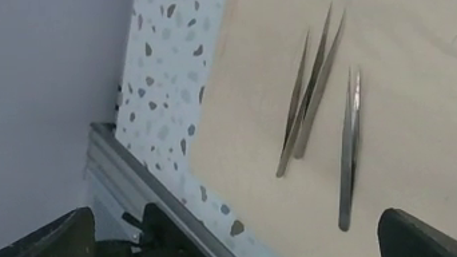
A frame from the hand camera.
**Question:** What is the remaining forward travel for the fingers to reach the tweezers at (354, 82)? In cm, please. Round it.
**Answer:** 22 centimetres

**Question:** Does reaching the tweezers at (354, 82) mean moving the hand left or right?
**Answer:** Right

